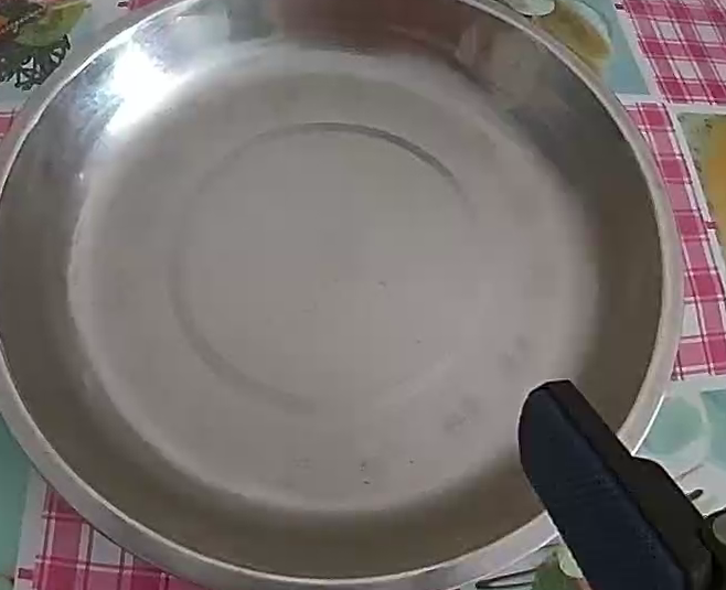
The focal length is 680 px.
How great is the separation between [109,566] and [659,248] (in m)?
0.201

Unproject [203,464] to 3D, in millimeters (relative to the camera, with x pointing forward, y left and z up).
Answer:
(203, 48, -54)

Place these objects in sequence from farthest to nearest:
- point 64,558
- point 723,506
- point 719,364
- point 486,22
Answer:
1. point 486,22
2. point 719,364
3. point 723,506
4. point 64,558

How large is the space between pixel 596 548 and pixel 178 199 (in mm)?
197

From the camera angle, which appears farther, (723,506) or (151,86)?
(151,86)

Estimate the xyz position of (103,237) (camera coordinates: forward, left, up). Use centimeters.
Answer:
(23.1, 9.3, 2.0)

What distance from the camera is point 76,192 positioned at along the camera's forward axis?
0.229 m

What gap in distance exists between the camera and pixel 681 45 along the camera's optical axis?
29.9cm

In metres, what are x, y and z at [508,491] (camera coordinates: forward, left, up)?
(0.199, -0.046, -0.060)

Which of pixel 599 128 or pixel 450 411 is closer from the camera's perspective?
pixel 450 411

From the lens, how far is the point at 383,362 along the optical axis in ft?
0.733

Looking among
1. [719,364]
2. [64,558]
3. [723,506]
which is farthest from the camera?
[719,364]

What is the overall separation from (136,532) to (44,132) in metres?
0.144

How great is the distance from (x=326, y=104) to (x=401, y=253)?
0.233 ft

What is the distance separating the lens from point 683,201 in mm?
260

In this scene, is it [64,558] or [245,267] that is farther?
[245,267]

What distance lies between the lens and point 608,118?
0.235m

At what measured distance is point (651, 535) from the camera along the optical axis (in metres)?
0.077

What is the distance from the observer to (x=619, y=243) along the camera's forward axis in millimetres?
229

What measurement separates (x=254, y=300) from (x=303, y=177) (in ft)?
0.174

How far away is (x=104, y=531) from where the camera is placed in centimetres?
16.2

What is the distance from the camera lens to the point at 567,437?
9.9 cm

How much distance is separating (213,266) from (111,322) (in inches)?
1.60
